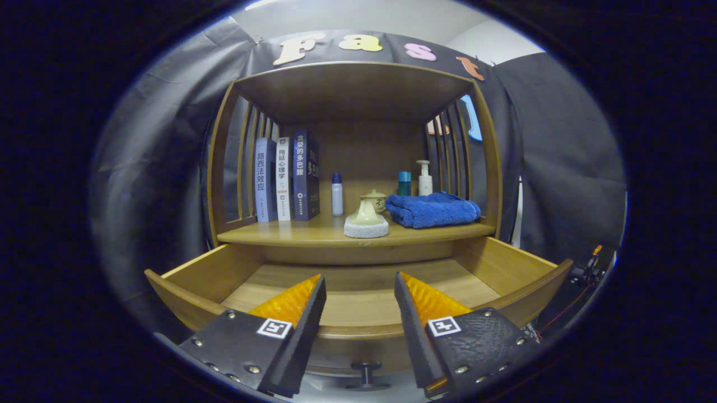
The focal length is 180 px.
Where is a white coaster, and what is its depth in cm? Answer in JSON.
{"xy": [366, 232], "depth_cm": 28.0}
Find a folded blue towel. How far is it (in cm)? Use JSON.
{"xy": [432, 210], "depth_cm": 32.6}
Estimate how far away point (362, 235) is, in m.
0.281
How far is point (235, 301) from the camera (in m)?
0.218
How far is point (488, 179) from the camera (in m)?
0.308
